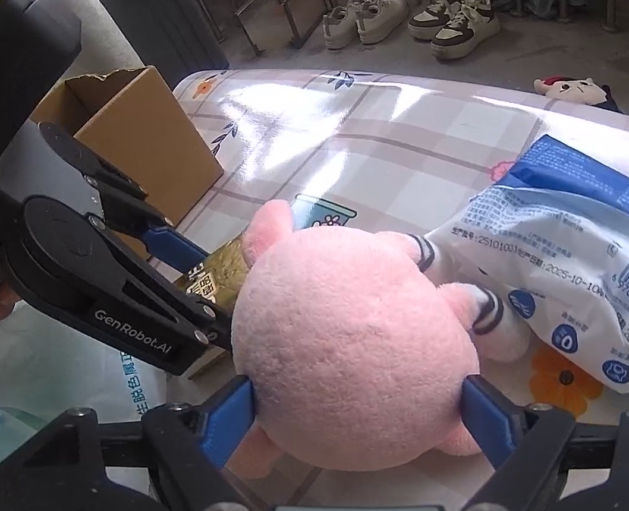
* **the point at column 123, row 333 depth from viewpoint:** 15 cm.
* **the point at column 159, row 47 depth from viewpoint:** 103 cm.
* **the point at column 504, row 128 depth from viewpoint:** 27 cm.
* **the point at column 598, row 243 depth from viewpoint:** 15 cm.
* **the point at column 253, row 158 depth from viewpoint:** 36 cm.
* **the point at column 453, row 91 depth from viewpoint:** 31 cm.
